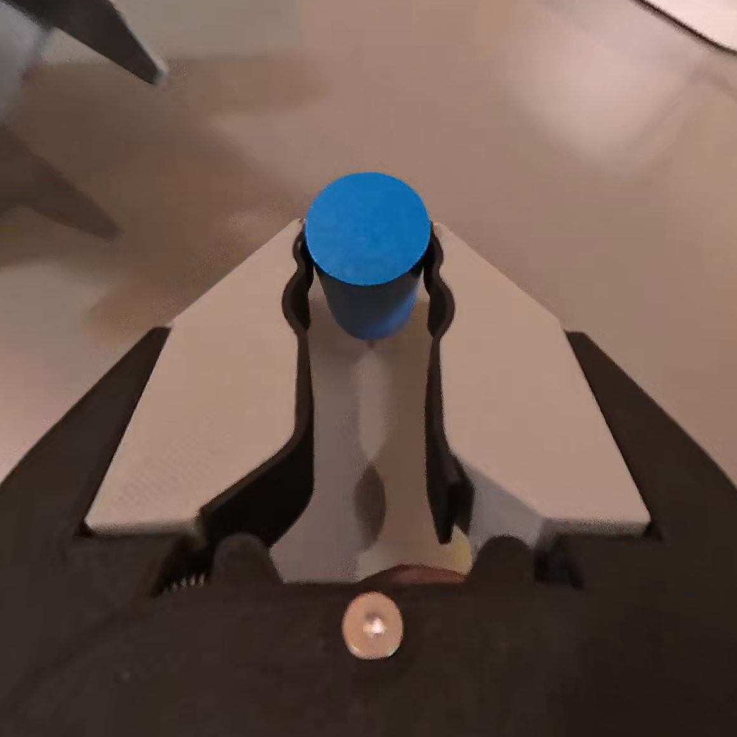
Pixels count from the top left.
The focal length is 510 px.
Compared with the point at (542, 573), the point at (180, 173) is farther from the lens by 0.141 meters.
The point at (542, 573) and the gripped blue cylinder located at (366, 226) are 0.076 meters apart.
Judging by eye, the gripped blue cylinder located at (366, 226) is 0.115 meters from the camera.
